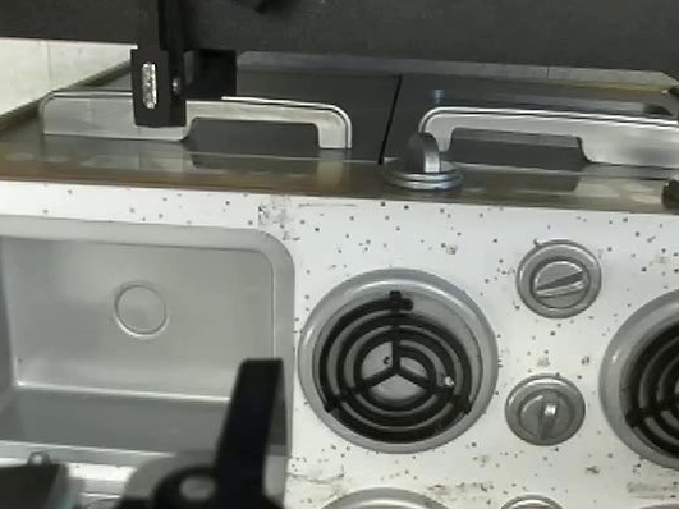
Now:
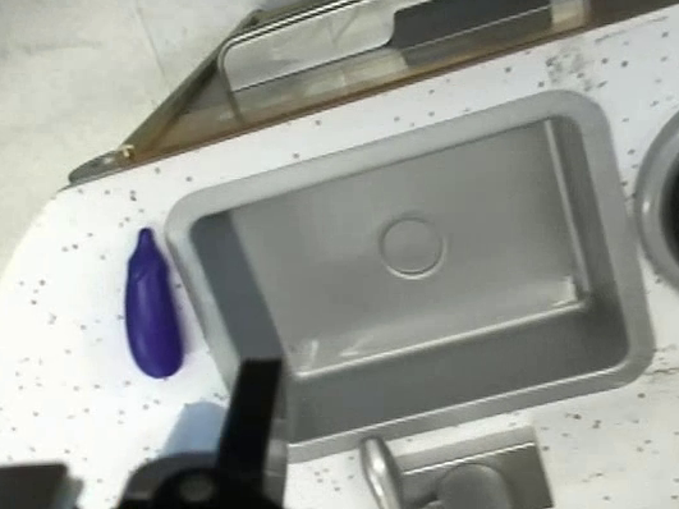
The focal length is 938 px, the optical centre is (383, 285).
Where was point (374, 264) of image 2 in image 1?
[106, 314]
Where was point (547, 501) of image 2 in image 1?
out of view
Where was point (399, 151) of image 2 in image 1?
[126, 235]
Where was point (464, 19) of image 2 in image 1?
[243, 144]
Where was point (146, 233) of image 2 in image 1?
out of view
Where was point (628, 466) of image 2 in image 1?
out of view
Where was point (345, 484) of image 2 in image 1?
hidden
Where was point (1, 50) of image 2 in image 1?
out of view
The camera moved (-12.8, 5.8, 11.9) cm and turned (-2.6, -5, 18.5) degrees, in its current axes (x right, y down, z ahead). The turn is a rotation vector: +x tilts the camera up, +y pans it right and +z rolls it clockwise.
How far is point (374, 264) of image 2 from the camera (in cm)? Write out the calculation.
Same point in image 1: (106, 314)
Lens distortion: small
Without the rotation = (106, 314) rotated by (2.6, 5, -18.5) degrees = (208, 343)
Shift in x = 208 − 374 = -166 px
Pixels from centre = 208 − 383 = -175 px
Depth = (focal length × move right − pixels from centre × move ahead) ÷ shift = (938 × (-12.8) − (-175) × 11.9) ÷ (-166) = (-12006.4 − (-2082.5)) ÷ (-166) = -9923.9 ÷ (-166) = 59.8 cm
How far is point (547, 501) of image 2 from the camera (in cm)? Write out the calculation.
Same point in image 1: out of view, so can't triangulate
Depth by eye ≈ 57.6 cm
